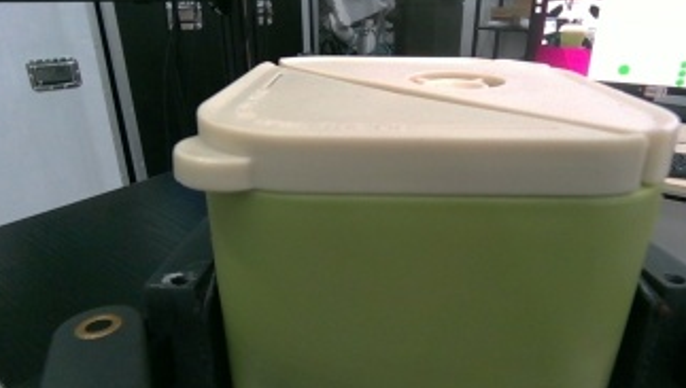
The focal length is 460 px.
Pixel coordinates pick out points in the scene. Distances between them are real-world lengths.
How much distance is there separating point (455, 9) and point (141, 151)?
1575 millimetres

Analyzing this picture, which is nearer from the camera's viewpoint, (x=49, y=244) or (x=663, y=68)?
(x=49, y=244)

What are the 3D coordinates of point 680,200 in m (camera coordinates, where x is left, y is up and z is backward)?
(-1.038, -0.019, -1.368)

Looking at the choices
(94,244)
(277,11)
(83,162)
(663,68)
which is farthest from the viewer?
(277,11)

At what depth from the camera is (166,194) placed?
34.9cm

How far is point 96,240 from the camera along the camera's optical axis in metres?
0.287

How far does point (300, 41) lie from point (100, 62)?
1000 millimetres

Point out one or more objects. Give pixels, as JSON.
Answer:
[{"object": "green container", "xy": [421, 312]}]

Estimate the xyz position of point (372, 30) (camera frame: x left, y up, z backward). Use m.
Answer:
(-0.166, 0.892, -2.533)

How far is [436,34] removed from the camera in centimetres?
221.7

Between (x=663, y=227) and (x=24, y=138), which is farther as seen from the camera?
(x=24, y=138)

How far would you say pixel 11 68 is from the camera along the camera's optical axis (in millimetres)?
1561

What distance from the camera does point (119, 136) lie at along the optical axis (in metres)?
1.842

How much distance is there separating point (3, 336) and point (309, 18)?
245.3 cm

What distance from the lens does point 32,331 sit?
8.33 inches

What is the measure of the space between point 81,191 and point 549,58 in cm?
171.3

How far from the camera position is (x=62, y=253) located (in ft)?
0.899

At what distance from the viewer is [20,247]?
28.1 cm
